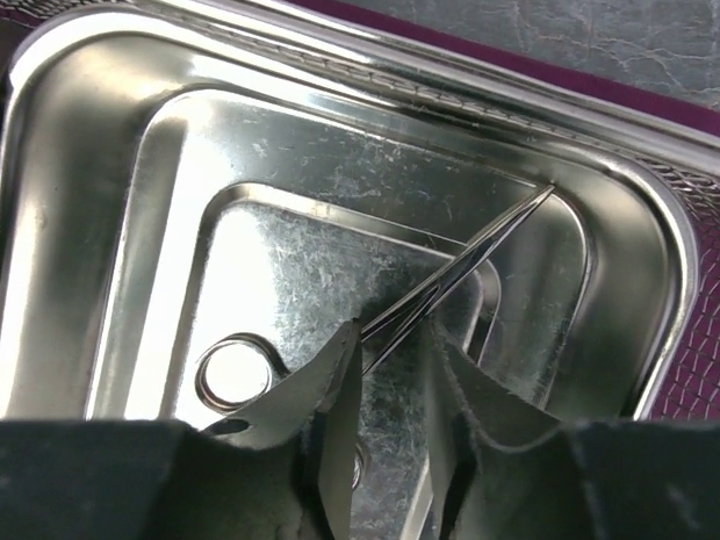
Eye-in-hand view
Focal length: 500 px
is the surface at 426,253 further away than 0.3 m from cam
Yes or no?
No.
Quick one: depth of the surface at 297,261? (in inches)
Close to 6.1 in.
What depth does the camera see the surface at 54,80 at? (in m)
Depth: 0.114 m.
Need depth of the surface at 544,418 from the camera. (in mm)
About 76 mm from the camera.
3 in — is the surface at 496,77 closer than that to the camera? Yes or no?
No.
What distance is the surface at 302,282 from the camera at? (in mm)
Estimated at 156 mm.
